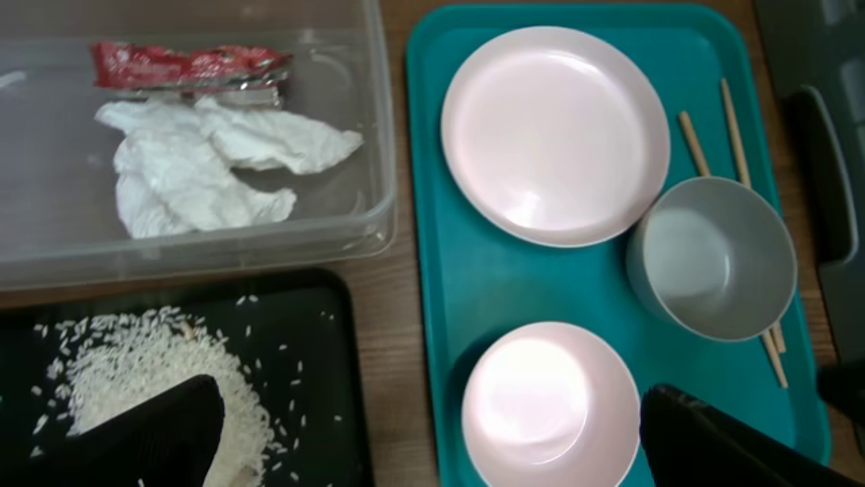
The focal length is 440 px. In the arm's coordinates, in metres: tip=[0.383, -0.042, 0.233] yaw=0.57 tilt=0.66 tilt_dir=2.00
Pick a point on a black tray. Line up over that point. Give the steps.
Black tray: at (299, 317)
Spot straight below the gripper: (397, 351)
Error right in the image: about -0.073 m
Error up in the image: about 0.024 m
Image right, in the arm's axes = (cos(yaw), sin(yaw)) = (cos(0.57), sin(0.57)) = (0.842, 0.540)
Image up, in the arm's axes = (-sin(yaw), cos(yaw)) = (-0.540, 0.842)
Move = error right * image right + error up * image up = -0.073 * (0.842, 0.540) + 0.024 * (-0.540, 0.842) = (-0.074, -0.019) m
New position = tip + move = (0.383, -0.042) + (-0.074, -0.019) = (0.309, -0.061) m
Length of the move = sqrt((-0.074)^2 + (-0.019)^2) = 0.076 m
Already lined up (within 0.02 m)? 0.076 >= 0.02, so no
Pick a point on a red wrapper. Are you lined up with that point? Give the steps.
Red wrapper: at (149, 66)
Spot straight below the gripper: (397, 351)
Error right in the image: about -0.175 m
Error up in the image: about 0.190 m
Image right, in the arm's axes = (cos(yaw), sin(yaw)) = (cos(0.57), sin(0.57)) = (0.842, 0.540)
Image up, in the arm's axes = (-sin(yaw), cos(yaw)) = (-0.540, 0.842)
Move = error right * image right + error up * image up = -0.175 * (0.842, 0.540) + 0.190 * (-0.540, 0.842) = (-0.250, 0.065) m
New position = tip + move = (0.383, -0.042) + (-0.250, 0.065) = (0.133, 0.023) m
Length of the move = sqrt((-0.250)^2 + 0.065^2) = 0.258 m
Lined up (within 0.02 m)? 0.258 >= 0.02, so no
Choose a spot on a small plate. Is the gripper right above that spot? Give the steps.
Small plate: at (557, 130)
Spot straight below the gripper: (397, 351)
Error right in the image: about 0.130 m
Error up in the image: about 0.181 m
Image right, in the arm's axes = (cos(yaw), sin(yaw)) = (cos(0.57), sin(0.57)) = (0.842, 0.540)
Image up, in the arm's axes = (-sin(yaw), cos(yaw)) = (-0.540, 0.842)
Move = error right * image right + error up * image up = 0.130 * (0.842, 0.540) + 0.181 * (-0.540, 0.842) = (0.012, 0.223) m
New position = tip + move = (0.383, -0.042) + (0.012, 0.223) = (0.395, 0.181) m
Length of the move = sqrt(0.012^2 + 0.223^2) = 0.223 m
Lined up (within 0.02 m)? 0.223 >= 0.02, so no
